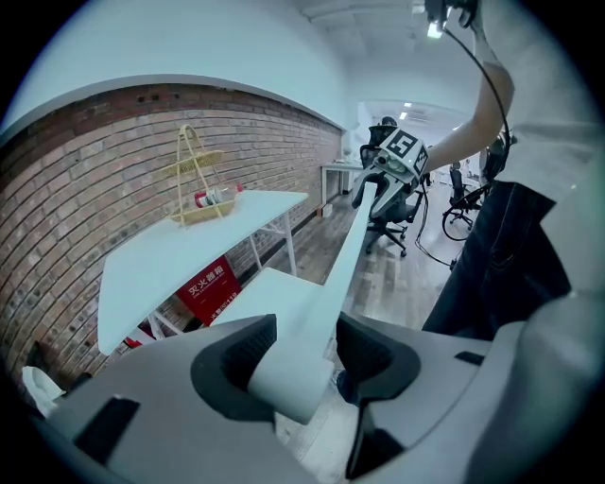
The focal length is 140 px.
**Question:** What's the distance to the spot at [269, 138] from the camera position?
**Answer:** about 104.1 cm

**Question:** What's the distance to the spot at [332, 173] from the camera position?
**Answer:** about 251.4 cm

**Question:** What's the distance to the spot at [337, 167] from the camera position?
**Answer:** about 192.9 cm

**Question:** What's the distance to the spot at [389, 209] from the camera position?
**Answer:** about 113.7 cm

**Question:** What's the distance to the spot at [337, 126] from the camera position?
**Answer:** about 204.1 cm

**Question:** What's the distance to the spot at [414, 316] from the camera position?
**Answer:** about 81.3 cm

